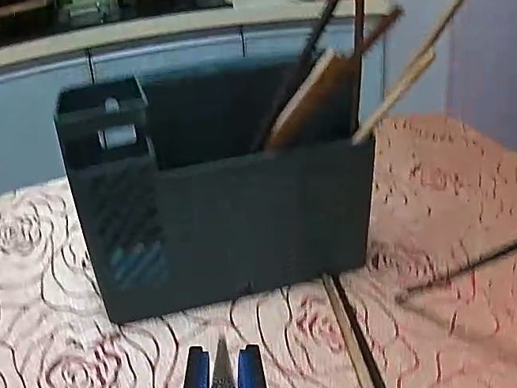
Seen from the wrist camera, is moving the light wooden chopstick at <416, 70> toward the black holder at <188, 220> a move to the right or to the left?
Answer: left
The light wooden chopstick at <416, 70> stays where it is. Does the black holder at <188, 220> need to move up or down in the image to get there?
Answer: up
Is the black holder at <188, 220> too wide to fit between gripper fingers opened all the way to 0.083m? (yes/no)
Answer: yes
